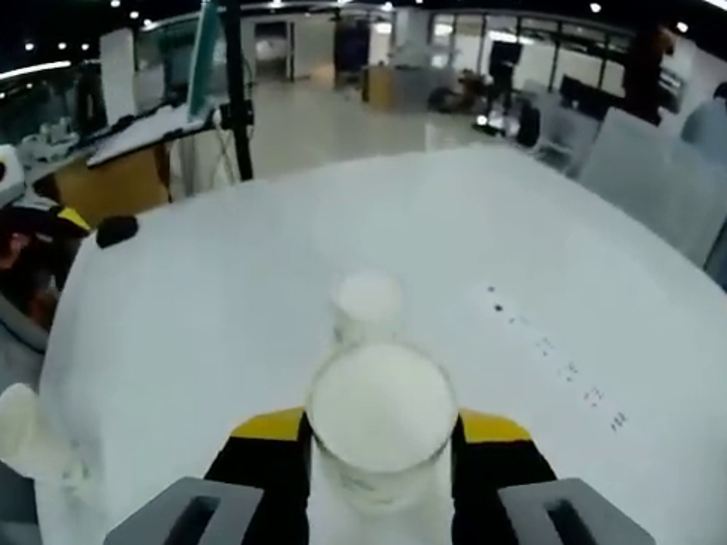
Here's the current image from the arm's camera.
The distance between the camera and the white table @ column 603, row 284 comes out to 15.5 inches.
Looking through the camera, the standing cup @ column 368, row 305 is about 9.8 inches away.
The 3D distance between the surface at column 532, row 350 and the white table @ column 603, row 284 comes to 8.6 inches.
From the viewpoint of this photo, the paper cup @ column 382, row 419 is 3.8 inches away.
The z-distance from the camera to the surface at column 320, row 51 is 206.7 inches.
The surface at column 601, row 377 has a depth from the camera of 10.6 inches.
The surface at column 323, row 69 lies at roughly 215.2 inches from the camera.
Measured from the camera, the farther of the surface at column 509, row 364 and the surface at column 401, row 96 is the surface at column 401, row 96.
